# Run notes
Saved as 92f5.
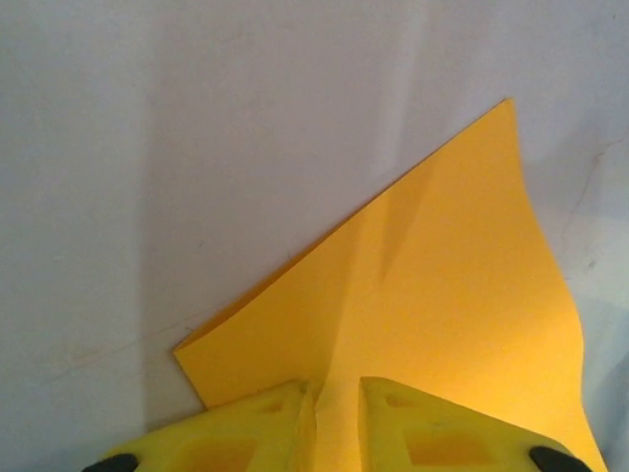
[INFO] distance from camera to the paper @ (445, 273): 4.5 inches
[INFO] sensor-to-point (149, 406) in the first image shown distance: 2.9 inches
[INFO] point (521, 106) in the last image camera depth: 4.8 inches
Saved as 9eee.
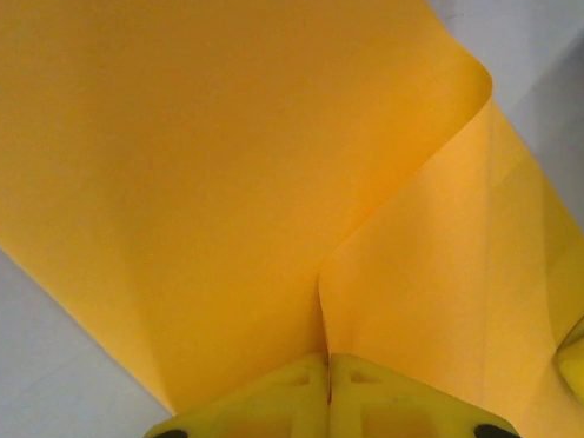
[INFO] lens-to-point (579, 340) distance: 4.3 inches
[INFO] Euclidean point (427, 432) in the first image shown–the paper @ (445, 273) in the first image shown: 1.9 inches
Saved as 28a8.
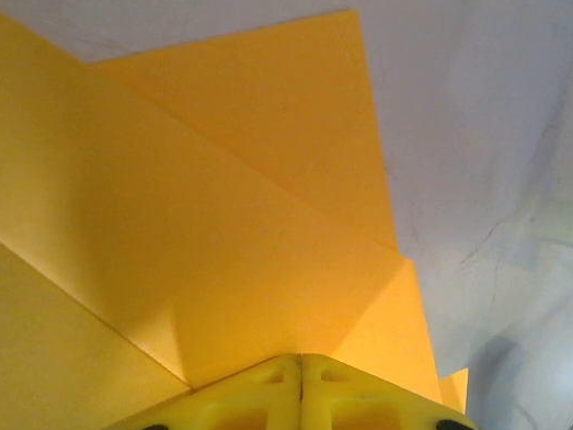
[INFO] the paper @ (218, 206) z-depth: 2.9 inches
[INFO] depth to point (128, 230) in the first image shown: 2.6 inches
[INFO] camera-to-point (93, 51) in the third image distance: 2.3 inches
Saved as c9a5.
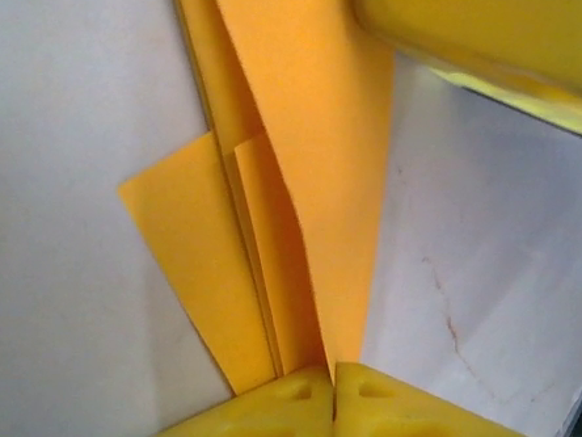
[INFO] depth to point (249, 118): 2.8 inches
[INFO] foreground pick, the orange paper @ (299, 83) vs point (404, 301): the orange paper @ (299, 83)
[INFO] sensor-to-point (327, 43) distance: 3.0 inches
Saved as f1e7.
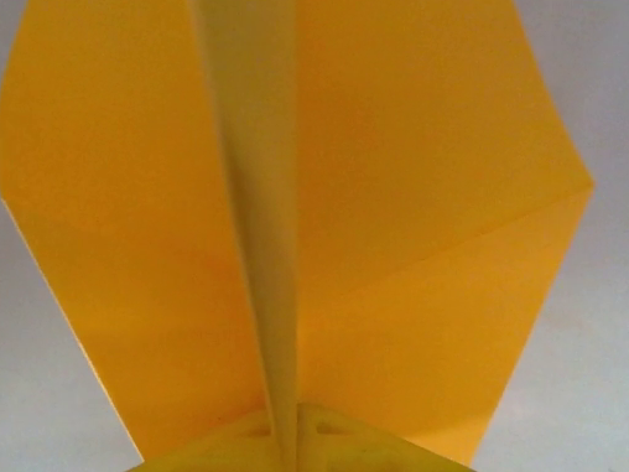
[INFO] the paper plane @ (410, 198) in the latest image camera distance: 4.3 inches
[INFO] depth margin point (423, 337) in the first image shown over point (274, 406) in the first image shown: 1.4 inches
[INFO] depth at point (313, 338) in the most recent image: 4.1 inches
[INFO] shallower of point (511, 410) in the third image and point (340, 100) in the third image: point (340, 100) in the third image
